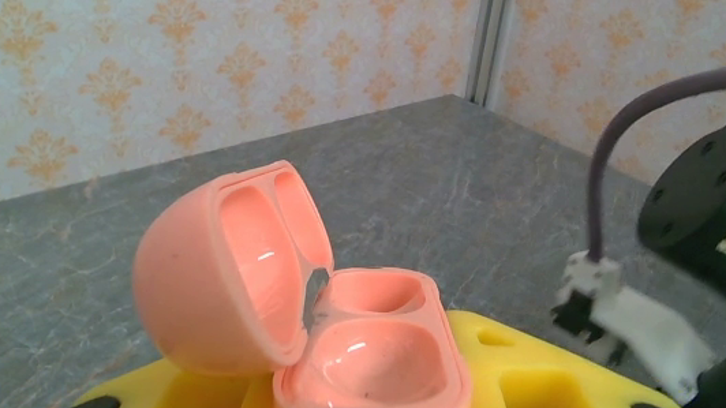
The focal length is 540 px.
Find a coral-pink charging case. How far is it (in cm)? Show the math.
Pixel: (225, 264)
Edge pixels: (210, 182), (257, 372)
Apparent size = √((257 − 210)² + (372 − 182)²) = 196 px
Real size ≈ 2.4 cm
Depth = focal length × real size / apparent size = 540 × 2.4 / 196 = 6.6 cm
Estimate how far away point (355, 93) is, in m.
0.747
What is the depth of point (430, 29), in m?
0.791
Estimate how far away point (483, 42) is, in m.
0.854
